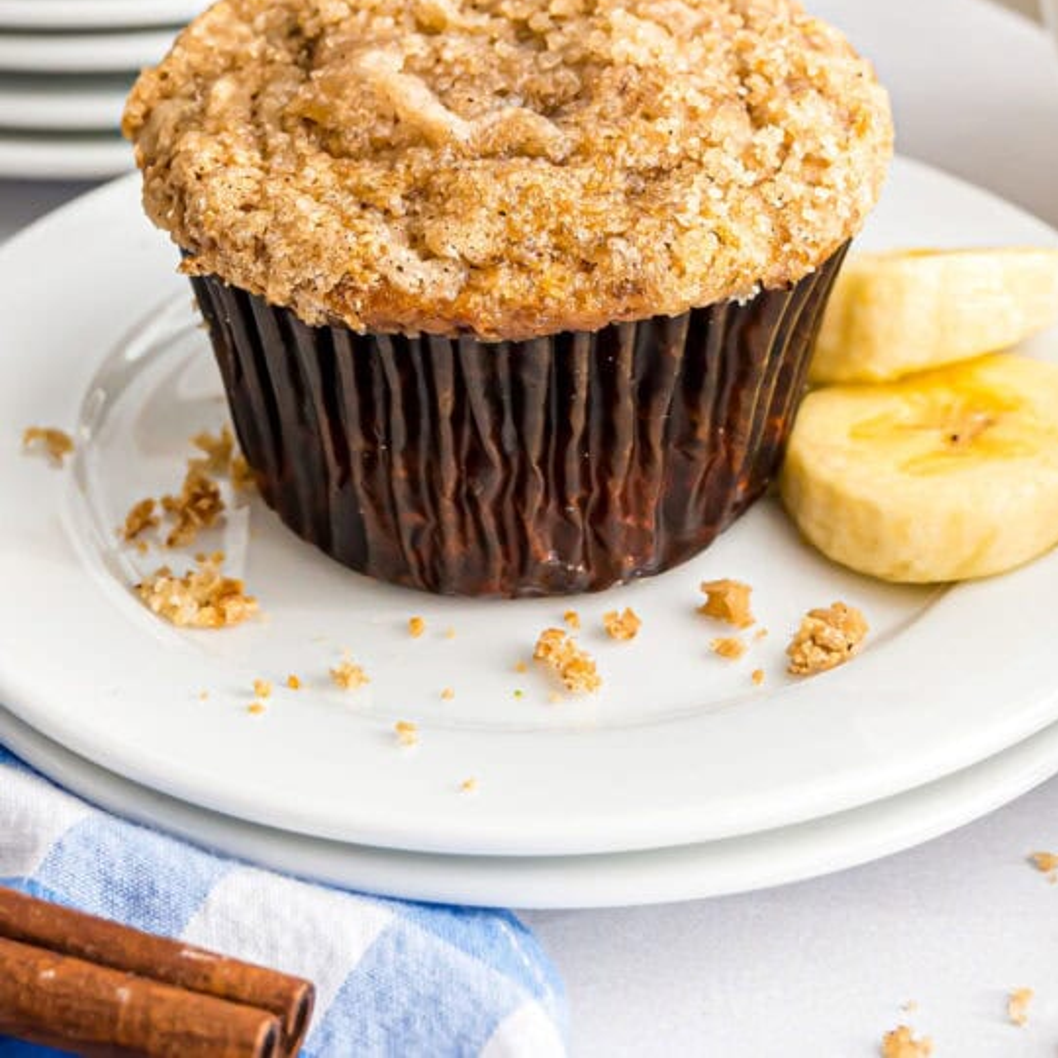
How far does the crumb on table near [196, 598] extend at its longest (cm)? 1.2 cm.
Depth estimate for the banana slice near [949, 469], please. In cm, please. 38.0 cm.
